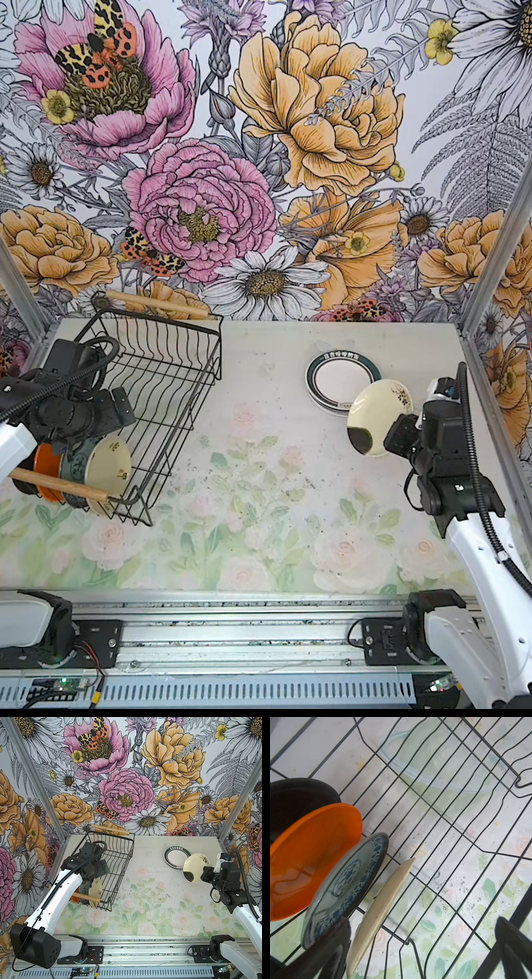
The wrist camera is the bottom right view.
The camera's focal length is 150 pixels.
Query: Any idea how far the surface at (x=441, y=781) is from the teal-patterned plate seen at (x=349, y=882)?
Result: Approx. 237 millimetres
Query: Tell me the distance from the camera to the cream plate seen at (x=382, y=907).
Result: Approx. 149 millimetres
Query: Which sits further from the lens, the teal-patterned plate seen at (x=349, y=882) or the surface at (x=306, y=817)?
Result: The teal-patterned plate seen at (x=349, y=882)
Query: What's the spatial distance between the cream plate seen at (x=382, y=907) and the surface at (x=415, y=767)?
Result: Approx. 246 millimetres
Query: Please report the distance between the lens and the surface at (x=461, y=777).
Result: Approx. 283 millimetres
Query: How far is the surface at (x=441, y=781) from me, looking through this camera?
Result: Approx. 283 millimetres
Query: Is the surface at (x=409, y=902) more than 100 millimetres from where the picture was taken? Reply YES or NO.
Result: YES
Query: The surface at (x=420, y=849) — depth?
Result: Approx. 289 millimetres
